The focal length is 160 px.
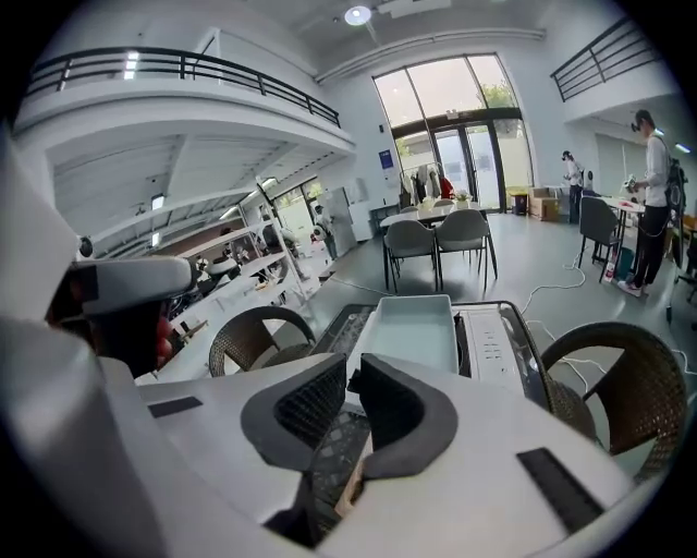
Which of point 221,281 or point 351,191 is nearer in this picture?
point 221,281

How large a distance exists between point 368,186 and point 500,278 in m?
3.860

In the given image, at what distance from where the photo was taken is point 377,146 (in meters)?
3.643

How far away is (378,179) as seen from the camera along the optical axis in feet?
13.156

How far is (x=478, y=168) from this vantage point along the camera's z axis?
3.028 m

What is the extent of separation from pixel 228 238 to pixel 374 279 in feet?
5.952

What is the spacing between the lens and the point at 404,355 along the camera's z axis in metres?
0.298

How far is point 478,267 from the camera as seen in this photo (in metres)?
1.652

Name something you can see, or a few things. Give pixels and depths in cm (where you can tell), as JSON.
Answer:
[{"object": "handle", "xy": [349, 497]}, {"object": "pan", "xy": [412, 332], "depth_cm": 33.5}]

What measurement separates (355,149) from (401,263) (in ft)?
11.670

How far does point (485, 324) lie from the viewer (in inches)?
11.73

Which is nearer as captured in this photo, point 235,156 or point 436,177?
point 235,156

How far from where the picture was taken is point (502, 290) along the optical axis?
4.171 ft

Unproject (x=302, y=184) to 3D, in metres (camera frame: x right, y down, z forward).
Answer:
(-1.680, -3.017, 5.109)

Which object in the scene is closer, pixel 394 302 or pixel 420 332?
pixel 420 332

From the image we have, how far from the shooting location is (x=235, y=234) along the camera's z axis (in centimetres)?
143.4

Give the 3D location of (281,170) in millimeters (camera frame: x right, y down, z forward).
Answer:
(-2035, -2987, 4140)
